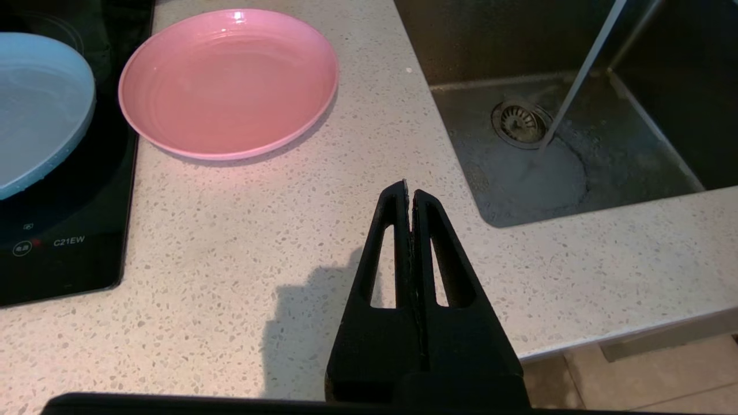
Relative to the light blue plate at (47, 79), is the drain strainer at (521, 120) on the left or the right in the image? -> right
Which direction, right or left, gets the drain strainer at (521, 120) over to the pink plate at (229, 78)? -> left
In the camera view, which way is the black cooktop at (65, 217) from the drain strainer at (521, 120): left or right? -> left
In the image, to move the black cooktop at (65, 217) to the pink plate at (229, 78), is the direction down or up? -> up
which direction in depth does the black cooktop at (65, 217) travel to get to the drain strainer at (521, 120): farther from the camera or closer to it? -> farther
